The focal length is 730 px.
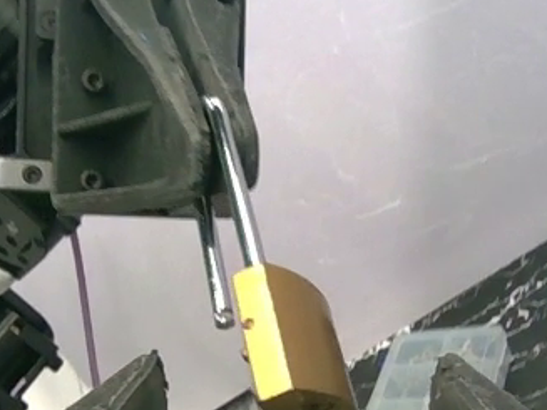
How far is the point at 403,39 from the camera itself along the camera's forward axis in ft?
2.702

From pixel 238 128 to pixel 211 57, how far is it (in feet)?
0.103

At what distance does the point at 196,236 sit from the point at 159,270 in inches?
2.38

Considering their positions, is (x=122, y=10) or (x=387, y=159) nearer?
(x=122, y=10)

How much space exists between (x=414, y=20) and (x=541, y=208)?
30.7 cm

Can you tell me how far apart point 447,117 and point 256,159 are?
740 millimetres

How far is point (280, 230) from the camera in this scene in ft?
2.887

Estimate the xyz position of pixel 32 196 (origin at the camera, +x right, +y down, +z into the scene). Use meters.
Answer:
(-0.110, -0.003, 0.338)

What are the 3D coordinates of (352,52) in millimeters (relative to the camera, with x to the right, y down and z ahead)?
(88, -167, 819)

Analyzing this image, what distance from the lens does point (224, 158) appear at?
6.42 inches

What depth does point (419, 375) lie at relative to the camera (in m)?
0.782

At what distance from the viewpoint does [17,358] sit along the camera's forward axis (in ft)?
1.703

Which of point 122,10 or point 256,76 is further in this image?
point 256,76

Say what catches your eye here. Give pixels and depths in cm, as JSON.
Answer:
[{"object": "brass padlock", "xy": [286, 340], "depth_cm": 12.6}]

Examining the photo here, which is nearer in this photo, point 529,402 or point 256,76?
point 529,402

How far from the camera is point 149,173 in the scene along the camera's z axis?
0.629 ft

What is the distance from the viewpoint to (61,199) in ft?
0.707

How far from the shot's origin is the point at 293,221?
88.0 cm
